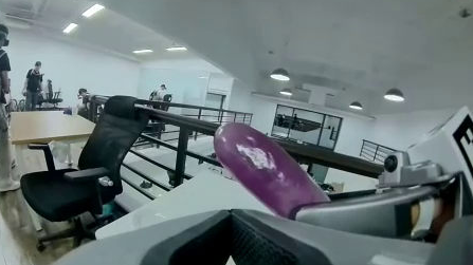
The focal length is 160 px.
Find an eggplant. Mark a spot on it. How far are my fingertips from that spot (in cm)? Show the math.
Where the fingertips would meet: at (241, 209), depth ≈ 11.0 cm
Eggplant: at (262, 168), depth ≈ 12.2 cm
Ahead = object depth - fingertip depth = 12.2 - 11.0 = 1.2 cm
Right of the fingertips ≈ 1.7 cm
Down from the fingertips ≈ -2.8 cm
Total distance = √(ahead² + right² + down²) = √(1.2² + 1.7² + (-2.8)²) = 3.5 cm
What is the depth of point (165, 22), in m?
2.267
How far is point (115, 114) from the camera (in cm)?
110.3
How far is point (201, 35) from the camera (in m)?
3.055
